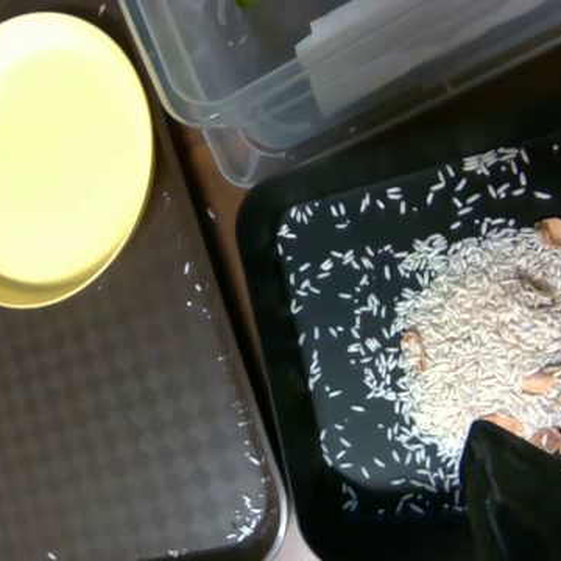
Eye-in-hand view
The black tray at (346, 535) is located 198 millimetres from the end effector's fingertips.
